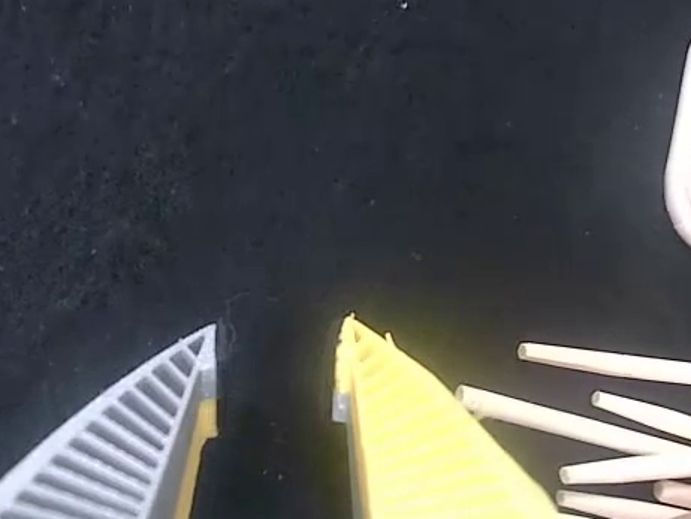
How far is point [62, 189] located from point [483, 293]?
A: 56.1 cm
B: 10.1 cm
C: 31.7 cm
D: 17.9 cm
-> B
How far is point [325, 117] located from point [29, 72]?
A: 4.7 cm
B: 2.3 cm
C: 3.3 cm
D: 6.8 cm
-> D
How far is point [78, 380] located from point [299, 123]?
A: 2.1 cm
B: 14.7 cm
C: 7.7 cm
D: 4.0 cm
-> C
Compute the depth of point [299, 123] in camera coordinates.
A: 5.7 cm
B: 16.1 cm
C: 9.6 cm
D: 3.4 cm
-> B
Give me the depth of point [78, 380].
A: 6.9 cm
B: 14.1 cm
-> B
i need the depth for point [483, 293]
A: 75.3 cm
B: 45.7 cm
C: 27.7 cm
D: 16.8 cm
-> D
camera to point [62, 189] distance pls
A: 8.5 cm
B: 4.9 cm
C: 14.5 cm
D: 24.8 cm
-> C
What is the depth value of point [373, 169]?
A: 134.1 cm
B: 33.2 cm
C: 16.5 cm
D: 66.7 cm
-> C
